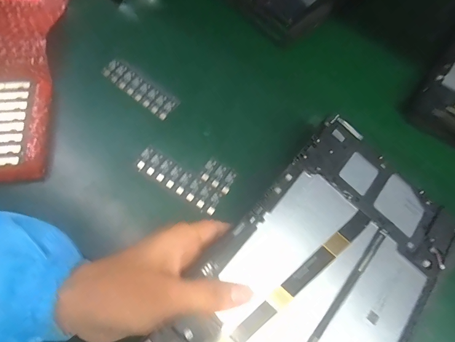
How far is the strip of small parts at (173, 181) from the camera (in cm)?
33.4
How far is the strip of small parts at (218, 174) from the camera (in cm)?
33.7
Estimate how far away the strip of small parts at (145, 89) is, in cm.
37.1
